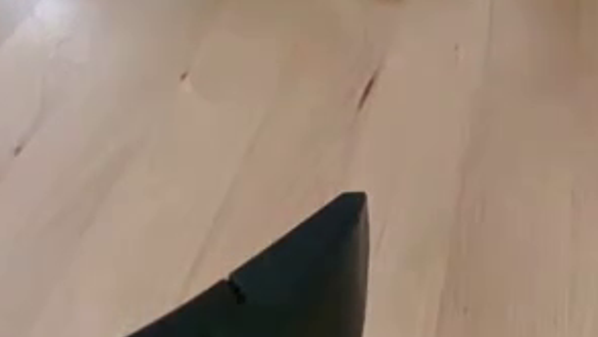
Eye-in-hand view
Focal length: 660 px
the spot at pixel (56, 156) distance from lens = 12.0 inches
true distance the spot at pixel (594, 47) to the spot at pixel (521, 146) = 3.1 inches
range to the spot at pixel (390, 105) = 11.9 inches
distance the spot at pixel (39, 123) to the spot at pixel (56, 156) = 0.9 inches
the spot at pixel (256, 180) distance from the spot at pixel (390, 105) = 2.8 inches
